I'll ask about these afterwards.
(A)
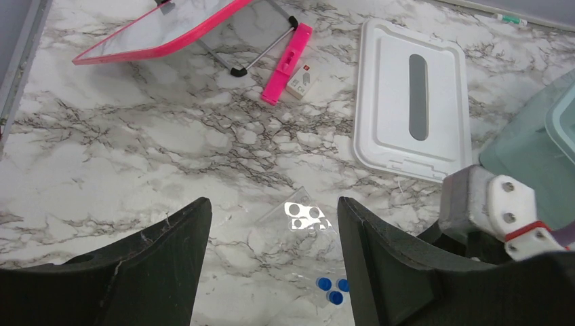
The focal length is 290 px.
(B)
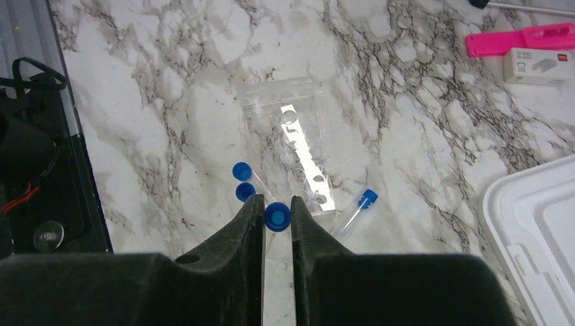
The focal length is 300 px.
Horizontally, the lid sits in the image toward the right.
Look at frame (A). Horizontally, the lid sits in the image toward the right.
